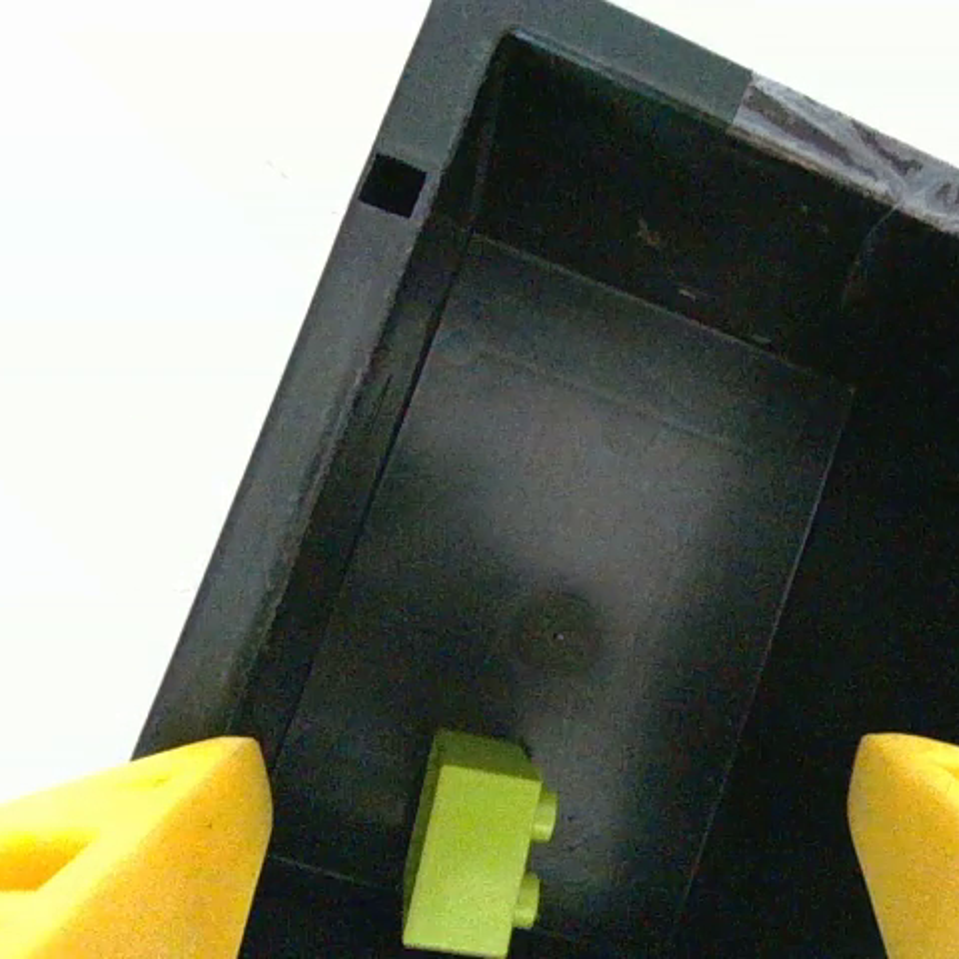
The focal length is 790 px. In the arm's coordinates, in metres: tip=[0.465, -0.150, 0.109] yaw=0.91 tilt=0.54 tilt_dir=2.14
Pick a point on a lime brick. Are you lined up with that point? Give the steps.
Lime brick: pixel (474, 840)
Spot straight below the gripper: (483, 661)
Error right in the image ≈ -0.006 m
Error up in the image ≈ -0.027 m
Image right, in the arm's axes = (cos(yaw), sin(yaw)) = (cos(0.91), sin(0.91)) = (0.614, 0.790)
Image up, in the arm's axes = (-sin(yaw), cos(yaw)) = (-0.790, 0.614)
Move = error right × image right + error up × image up = -0.006 × (0.614, 0.790) + (-0.027) × (-0.790, 0.614) = (0.018, -0.021) m
New position = tip + move = (0.465, -0.150) + (0.018, -0.021) = (0.483, -0.171) m
Distance to move = √(0.018² + (-0.021)²) = 0.028 m
Lined up (within 0.02 m)? 0.028 ≥ 0.02, so no
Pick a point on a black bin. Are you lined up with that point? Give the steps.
Black bin: pixel (426, 178)
Spot straight below the gripper: (483, 661)
Error right in the image ≈ -0.016 m
Error up in the image ≈ 0.074 m
Image right, in the arm's axes = (cos(yaw), sin(yaw)) = (cos(0.91), sin(0.91)) = (0.614, 0.790)
Image up, in the arm's axes = (-sin(yaw), cos(yaw)) = (-0.790, 0.614)
Move = error right × image right + error up × image up = -0.016 × (0.614, 0.790) + 0.074 × (-0.790, 0.614) = (-0.068, 0.033) m
New position = tip + move = (0.465, -0.150) + (-0.068, 0.033) = (0.397, -0.117) m
Distance to move = √((-0.068)² + 0.033²) = 0.076 m
Lined up (within 0.02 m)? 0.076 ≥ 0.02, so no
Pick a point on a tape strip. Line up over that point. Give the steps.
Tape strip: pixel (882, 150)
Spot straight below the gripper: (483, 661)
Error right in the image ≈ 0.047 m
Error up in the image ≈ 0.082 m
Image right, in the arm's axes = (cos(yaw), sin(yaw)) = (cos(0.91), sin(0.91)) = (0.614, 0.790)
Image up, in the arm's axes = (-sin(yaw), cos(yaw)) = (-0.790, 0.614)
Move = error right × image right + error up × image up = 0.047 × (0.614, 0.790) + 0.082 × (-0.790, 0.614) = (-0.036, 0.087) m
New position = tip + move = (0.465, -0.150) + (-0.036, 0.087) = (0.429, -0.063) m
Distance to move = √((-0.036)² + 0.087²) = 0.094 m
Lined up to begin with (within 0.02 m)? 0.094 ≥ 0.02, so no
